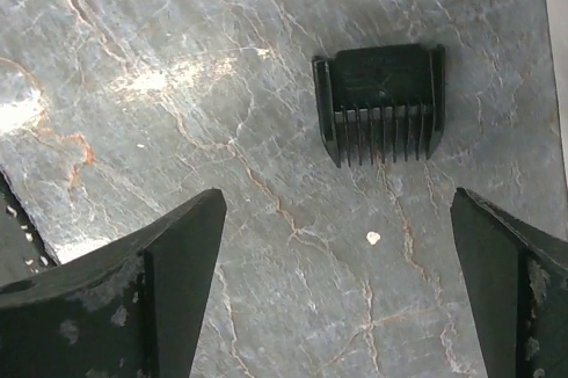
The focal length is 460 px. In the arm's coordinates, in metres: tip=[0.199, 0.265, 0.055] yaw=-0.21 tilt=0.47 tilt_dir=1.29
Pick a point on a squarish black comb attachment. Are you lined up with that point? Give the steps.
Squarish black comb attachment: at (380, 94)
Going straight down, the gripper lands at: (334, 152)
Gap right in the picture ≈ 0.018 m
Gap up in the picture ≈ 0.026 m
Picture right, in the arm's axes = (cos(yaw), sin(yaw)) = (cos(-0.21), sin(-0.21)) = (0.978, -0.208)
Picture up, in the arm's axes = (-sin(yaw), cos(yaw)) = (0.208, 0.978)
Move = gap right × picture right + gap up × picture up = 0.018 × (0.978, -0.208) + 0.026 × (0.208, 0.978) = (0.023, 0.022) m
New position = tip + move = (0.199, 0.265) + (0.023, 0.022) = (0.222, 0.287) m
Length of the move = √(0.023² + 0.022²) = 0.032 m
Lined up (within 0.02 m)? 0.032 ≥ 0.02, so no
